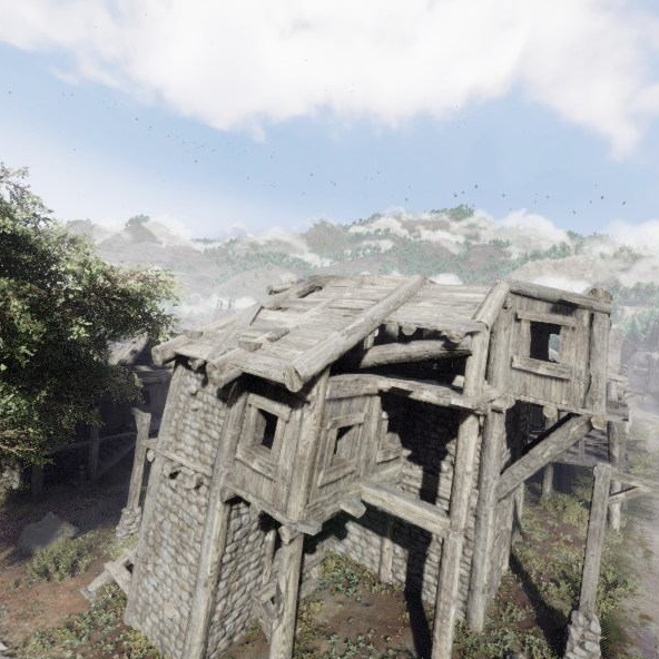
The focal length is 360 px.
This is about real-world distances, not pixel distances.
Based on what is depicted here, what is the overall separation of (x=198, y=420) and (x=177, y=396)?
3.72 ft

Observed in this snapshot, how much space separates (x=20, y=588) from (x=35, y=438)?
5709 mm

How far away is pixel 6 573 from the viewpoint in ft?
39.6

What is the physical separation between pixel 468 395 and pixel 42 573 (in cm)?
1462

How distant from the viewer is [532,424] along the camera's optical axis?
66.1 feet

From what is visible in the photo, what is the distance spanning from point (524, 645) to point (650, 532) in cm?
947

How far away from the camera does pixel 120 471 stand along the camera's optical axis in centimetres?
2033

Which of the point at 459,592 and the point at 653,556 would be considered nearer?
the point at 459,592

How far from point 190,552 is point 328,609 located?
4.27 metres

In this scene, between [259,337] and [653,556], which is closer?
[259,337]

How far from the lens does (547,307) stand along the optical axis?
9.16 metres

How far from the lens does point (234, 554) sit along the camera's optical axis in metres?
8.92

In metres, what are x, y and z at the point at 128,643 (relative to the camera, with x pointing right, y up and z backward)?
(-5.01, -7.87, -9.07)

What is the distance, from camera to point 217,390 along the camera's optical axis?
9.15 meters

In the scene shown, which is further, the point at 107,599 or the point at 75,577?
the point at 75,577

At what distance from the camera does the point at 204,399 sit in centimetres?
944

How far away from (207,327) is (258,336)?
89.1 inches

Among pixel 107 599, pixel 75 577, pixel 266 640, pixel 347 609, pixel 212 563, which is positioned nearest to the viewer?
pixel 212 563

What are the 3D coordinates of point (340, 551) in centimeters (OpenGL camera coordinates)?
(36, -742, -1196)

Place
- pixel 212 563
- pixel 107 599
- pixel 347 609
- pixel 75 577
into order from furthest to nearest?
pixel 75 577 → pixel 107 599 → pixel 347 609 → pixel 212 563

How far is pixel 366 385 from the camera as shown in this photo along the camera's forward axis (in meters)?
8.78

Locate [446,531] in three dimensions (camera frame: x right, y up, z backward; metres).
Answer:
(2.57, -4.44, -7.82)

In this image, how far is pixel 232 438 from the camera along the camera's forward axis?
849 cm
